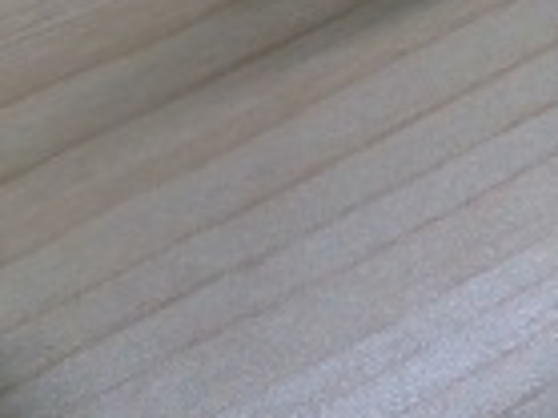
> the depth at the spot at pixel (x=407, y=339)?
4.1 inches
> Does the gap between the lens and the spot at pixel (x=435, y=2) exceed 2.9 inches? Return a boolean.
true
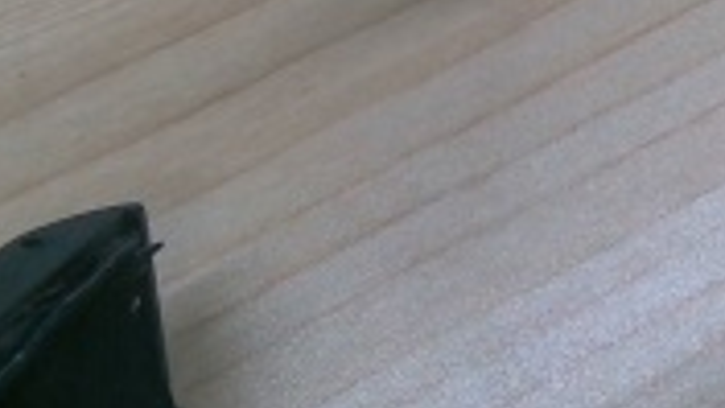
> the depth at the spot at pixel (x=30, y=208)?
4.5 inches
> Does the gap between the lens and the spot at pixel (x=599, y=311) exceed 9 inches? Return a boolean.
false
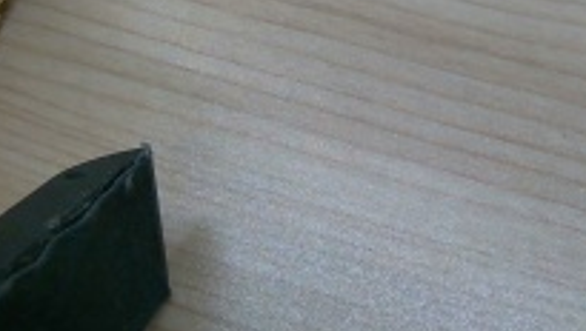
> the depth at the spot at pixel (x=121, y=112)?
4.7 inches
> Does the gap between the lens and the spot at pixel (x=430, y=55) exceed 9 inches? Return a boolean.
false
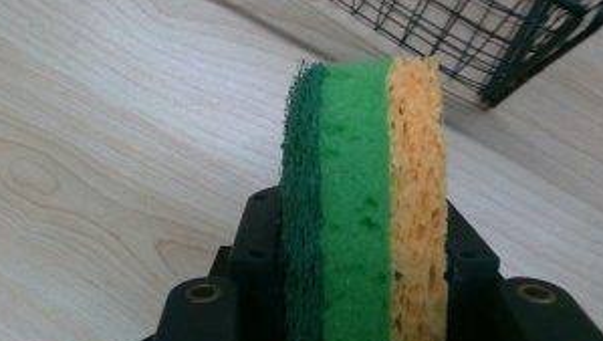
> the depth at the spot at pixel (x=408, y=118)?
2.8 inches
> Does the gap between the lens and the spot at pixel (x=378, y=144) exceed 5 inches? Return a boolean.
false
